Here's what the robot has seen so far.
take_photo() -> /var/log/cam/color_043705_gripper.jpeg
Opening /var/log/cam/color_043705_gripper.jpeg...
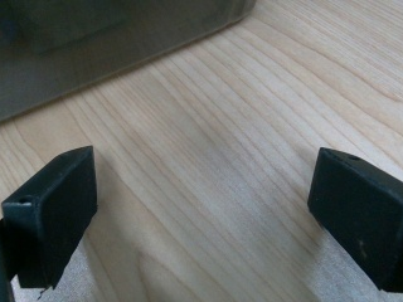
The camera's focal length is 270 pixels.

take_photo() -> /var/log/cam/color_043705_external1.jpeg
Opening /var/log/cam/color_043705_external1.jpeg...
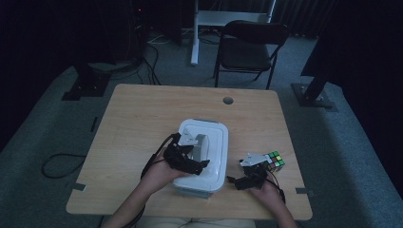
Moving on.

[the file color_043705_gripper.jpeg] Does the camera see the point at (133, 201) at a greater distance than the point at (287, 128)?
No.
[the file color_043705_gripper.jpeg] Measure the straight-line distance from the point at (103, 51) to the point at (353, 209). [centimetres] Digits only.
11.0
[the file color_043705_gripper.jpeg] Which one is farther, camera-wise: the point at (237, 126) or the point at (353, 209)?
point at (237, 126)
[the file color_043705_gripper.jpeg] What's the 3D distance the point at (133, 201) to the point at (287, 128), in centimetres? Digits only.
7.2
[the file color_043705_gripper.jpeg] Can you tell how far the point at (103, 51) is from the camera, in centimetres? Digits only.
11.6
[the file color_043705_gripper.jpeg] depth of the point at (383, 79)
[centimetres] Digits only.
13.8
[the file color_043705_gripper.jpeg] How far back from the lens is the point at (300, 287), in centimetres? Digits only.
9.2
